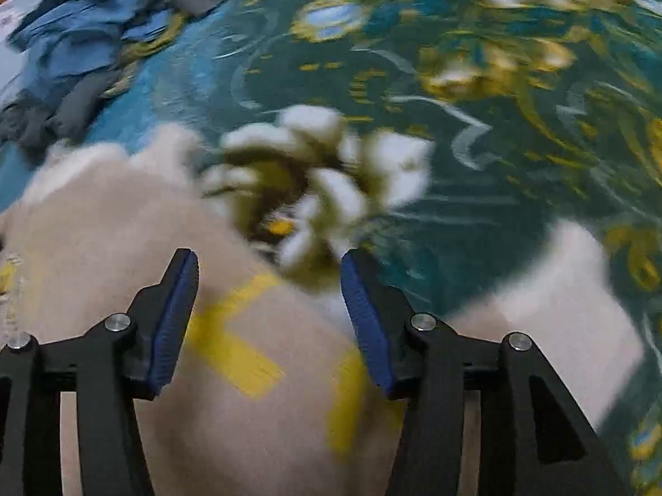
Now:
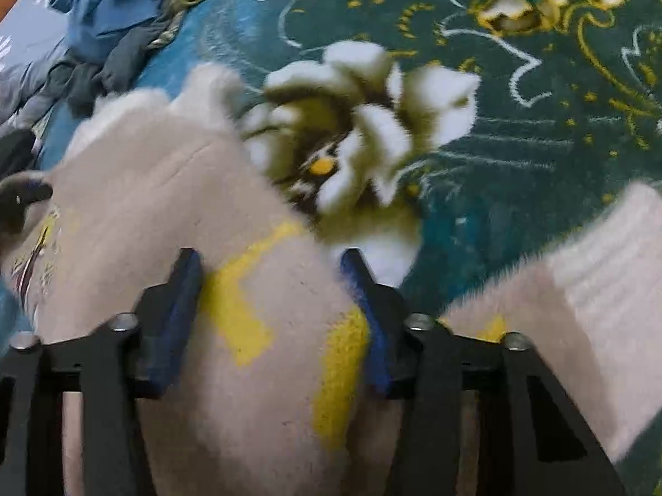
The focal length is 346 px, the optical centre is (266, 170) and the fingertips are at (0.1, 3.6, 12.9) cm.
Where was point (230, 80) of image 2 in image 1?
[189, 141]
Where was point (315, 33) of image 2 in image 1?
[271, 94]
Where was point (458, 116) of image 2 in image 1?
[409, 179]
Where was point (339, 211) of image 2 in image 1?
[299, 269]
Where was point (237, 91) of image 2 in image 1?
[196, 151]
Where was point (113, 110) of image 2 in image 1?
[72, 165]
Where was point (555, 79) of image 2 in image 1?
[501, 140]
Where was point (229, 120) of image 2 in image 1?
[189, 178]
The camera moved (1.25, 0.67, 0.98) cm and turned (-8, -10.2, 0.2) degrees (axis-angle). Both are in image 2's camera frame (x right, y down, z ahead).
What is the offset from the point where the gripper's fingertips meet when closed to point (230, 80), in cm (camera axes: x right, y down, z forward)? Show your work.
Same point in image 1: (189, 141)
Lens distortion: small
Corrected for the turn = (189, 141) rotated by (8, 10.2, -0.2) degrees = (251, 93)
Parallax in x = 251 - 230 = 21 px
Pixels from centre = 251 - 266 = -15 px
Depth = (focal length × move right - pixels from centre × move ahead) / parallax = (346 × 1.25 - (-15) × 0.98) / 21 = (432.5 - (-14.7)) / 21 = 447.2 / 21 = 21.3 cm
Right of the camera ≈ -2.3 cm
Down from the camera ≈ -5.7 cm
From the fingertips = (right, down, depth) - fingertips = (-2.3, -5.7, 21.3) - (0.1, 3.6, 12.9) = (-2.4, -9.3, 8.4) cm
Is that point where the fingertips would close? no
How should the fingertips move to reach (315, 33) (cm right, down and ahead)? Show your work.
Same point in image 1: (271, 94)
Lens distortion: too large to triangulate
Depth by eye ≈ 23.2 cm
Right of the camera ≈ 3.5 cm
Down from the camera ≈ -9.9 cm
From the fingertips = (right, down, depth) - fingertips = (3.5, -9.9, 23.2) - (0.1, 3.6, 12.9) = (3.4, -13.5, 10.3) cm
Is that point where the fingertips would close? no
